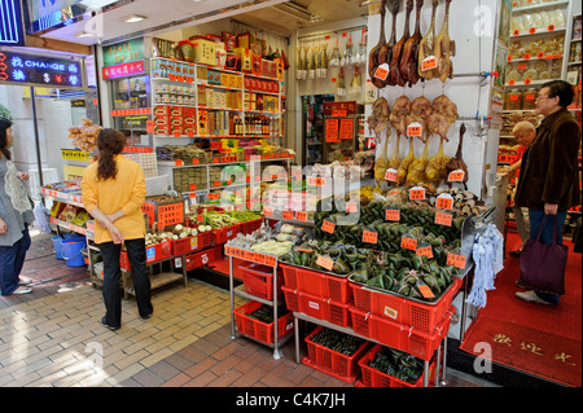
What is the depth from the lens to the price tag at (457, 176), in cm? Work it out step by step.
Opposite edges: (447, 175), (465, 175)
True size parallel to the image plane ≈ 16.7 cm
Size in pixels = 465 - 447 = 18 px
Focal length ≈ 380 px
Depth = focal length × true size / size in pixels = 380 × 16.7 / 18 = 352.6 cm
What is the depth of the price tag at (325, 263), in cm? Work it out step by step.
Opposite edges: (317, 257), (333, 265)
True size parallel to the image plane ≈ 14.2 cm
Size in pixels = √((333 - 317)² + (265 - 257)²) = 18 px
Depth = focal length × true size / size in pixels = 380 × 14.2 / 18 = 299.8 cm
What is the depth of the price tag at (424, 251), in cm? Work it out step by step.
Opposite edges: (415, 252), (432, 252)
True size parallel to the image plane ≈ 13.3 cm
Size in pixels = 432 - 415 = 17 px
Depth = focal length × true size / size in pixels = 380 × 13.3 / 17 = 297.3 cm
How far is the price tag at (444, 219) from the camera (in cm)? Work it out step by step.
Opposite edges: (434, 217), (452, 220)
True size parallel to the image plane ≈ 15.1 cm
Size in pixels = √((452 - 434)² + (220 - 217)²) = 18 px
Depth = focal length × true size / size in pixels = 380 × 15.1 / 18 = 318.8 cm
